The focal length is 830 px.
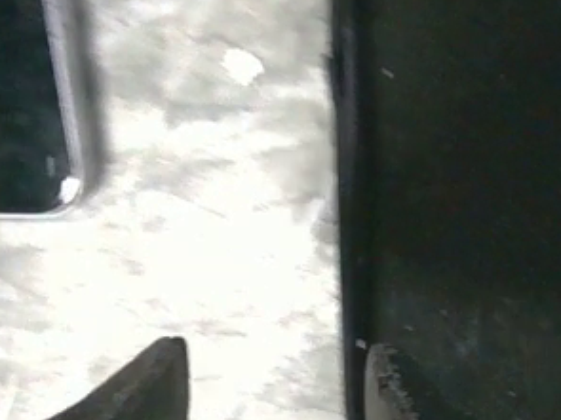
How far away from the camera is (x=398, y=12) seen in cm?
16.1

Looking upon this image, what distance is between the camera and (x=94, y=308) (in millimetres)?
206

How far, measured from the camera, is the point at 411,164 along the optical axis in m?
0.170

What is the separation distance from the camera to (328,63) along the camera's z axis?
0.171 metres

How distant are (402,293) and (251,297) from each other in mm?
36

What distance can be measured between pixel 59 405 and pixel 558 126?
14.4 cm

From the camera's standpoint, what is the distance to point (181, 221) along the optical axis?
7.56 inches

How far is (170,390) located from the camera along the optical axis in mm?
127

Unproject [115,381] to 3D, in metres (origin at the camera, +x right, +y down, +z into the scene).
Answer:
(-0.024, 0.025, 0.120)

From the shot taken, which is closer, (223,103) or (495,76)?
(495,76)

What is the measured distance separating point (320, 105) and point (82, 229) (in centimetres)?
6.7

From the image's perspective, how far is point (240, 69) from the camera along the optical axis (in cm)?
17.7

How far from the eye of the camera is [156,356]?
0.436 feet

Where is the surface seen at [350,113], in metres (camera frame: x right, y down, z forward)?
(0.015, -0.020, 0.170)

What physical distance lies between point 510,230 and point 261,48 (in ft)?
0.210

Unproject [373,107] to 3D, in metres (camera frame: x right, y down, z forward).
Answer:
(0.019, -0.021, 0.169)

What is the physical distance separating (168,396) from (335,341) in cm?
7.0

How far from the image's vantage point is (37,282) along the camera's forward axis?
20.8 centimetres

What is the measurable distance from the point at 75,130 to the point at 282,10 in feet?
0.175
